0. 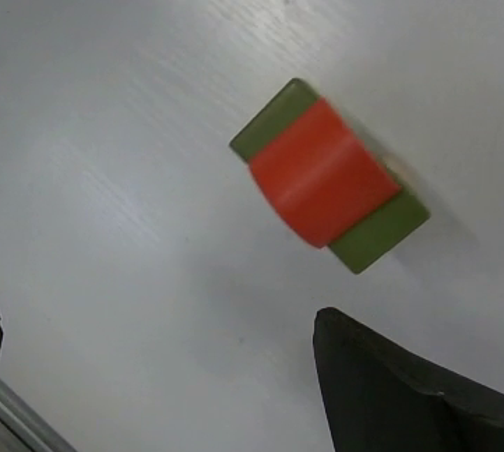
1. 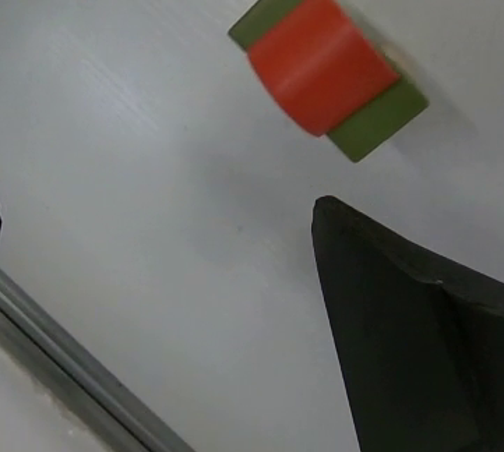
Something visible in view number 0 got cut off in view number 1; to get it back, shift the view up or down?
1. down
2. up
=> 2. up
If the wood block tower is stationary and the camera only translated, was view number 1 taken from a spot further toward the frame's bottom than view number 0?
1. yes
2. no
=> 1. yes
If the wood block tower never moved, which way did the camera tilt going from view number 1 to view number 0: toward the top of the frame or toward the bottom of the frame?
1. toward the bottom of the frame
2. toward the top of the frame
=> 2. toward the top of the frame
